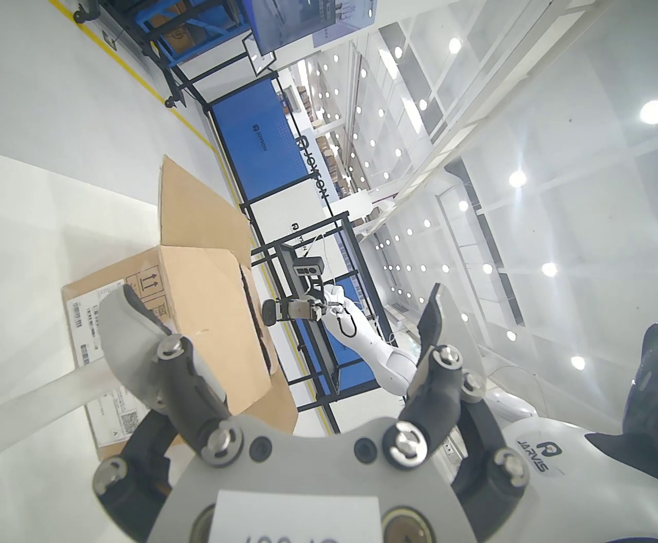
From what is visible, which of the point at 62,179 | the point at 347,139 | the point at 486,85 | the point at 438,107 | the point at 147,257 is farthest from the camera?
the point at 347,139

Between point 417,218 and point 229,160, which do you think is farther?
point 417,218

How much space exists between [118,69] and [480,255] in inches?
260.23

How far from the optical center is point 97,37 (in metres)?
1.520

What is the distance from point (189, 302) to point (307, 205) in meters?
3.189

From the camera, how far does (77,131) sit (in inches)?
45.64

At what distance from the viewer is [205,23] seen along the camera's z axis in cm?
229.7

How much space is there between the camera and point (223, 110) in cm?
338.8

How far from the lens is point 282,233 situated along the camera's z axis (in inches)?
133.38

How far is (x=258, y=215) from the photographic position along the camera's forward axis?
3405 mm

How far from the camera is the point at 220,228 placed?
0.449 metres

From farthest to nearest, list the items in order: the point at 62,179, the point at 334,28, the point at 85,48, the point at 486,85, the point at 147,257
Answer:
1. the point at 486,85
2. the point at 334,28
3. the point at 85,48
4. the point at 62,179
5. the point at 147,257

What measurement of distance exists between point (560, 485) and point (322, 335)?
1.117 meters

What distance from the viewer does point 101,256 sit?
1.278ft

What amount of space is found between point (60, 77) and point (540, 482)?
2289 millimetres

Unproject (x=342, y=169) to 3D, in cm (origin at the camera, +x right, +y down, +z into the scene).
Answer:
(71.0, -274.7, 634.1)

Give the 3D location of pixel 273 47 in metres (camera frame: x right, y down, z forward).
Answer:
(-0.413, -2.306, 2.367)

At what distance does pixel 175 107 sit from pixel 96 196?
9.291ft

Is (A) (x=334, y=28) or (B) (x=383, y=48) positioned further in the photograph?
(B) (x=383, y=48)

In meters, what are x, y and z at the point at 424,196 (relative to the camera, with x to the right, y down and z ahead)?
(2.771, -2.005, 6.153)

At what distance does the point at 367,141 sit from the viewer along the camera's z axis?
20.307 ft

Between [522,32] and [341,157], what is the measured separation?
3.913m

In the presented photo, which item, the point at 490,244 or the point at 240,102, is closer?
the point at 240,102
